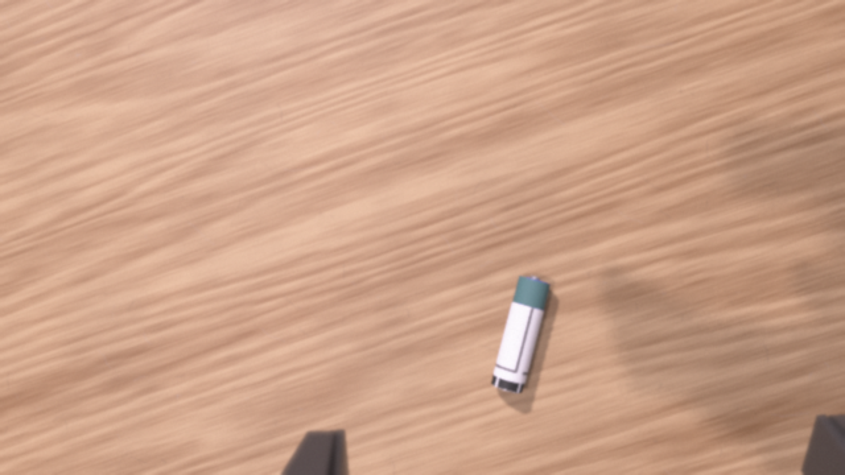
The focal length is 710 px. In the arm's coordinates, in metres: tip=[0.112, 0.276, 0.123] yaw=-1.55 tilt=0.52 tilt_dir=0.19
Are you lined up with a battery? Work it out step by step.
Battery: at (520, 334)
Going straight down, the gripper lands at: (521, 335)
Gap right in the picture ≈ -0.001 m
Gap up in the picture ≈ 0.001 m
Picture right, in the arm's axes = (cos(yaw), sin(yaw)) = (cos(-1.55), sin(-1.55)) = (0.021, -1.000)
Picture up, in the arm's axes = (-sin(yaw), cos(yaw)) = (1.000, 0.021)
Move = gap right × picture right + gap up × picture up = -0.001 × (0.021, -1.000) + 0.001 × (1.000, 0.021) = (0.001, 0.001) m
Goal = tip + move = (0.112, 0.276) + (0.001, 0.001) = (0.113, 0.277) m
Distance to move = √(0.001² + 0.001²) = 0.001 m
Lined up (within 0.02 m)? 0.001 < 0.02, so yes
